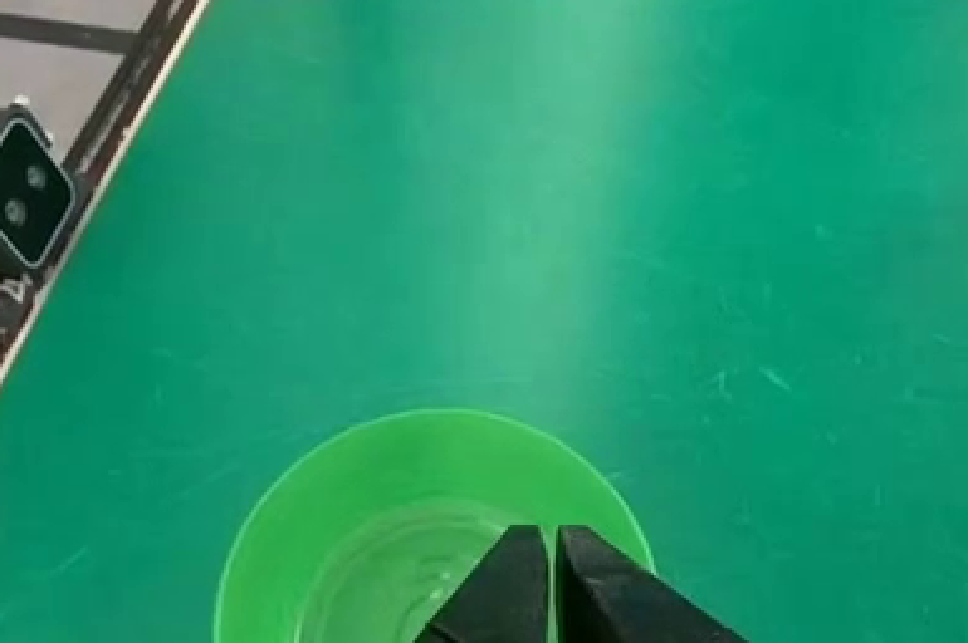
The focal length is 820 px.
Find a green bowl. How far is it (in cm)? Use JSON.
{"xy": [380, 518], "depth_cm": 27.4}
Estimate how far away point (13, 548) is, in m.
0.292
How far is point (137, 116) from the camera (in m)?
0.398
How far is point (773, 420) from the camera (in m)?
0.304
